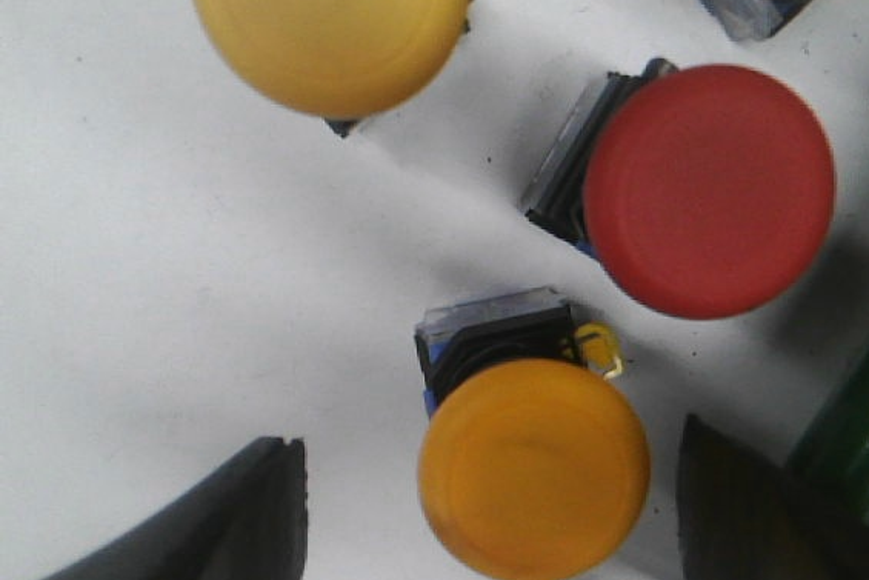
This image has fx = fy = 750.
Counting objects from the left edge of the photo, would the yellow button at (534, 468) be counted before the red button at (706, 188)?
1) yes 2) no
1

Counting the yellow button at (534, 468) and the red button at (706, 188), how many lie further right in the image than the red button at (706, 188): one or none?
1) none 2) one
1

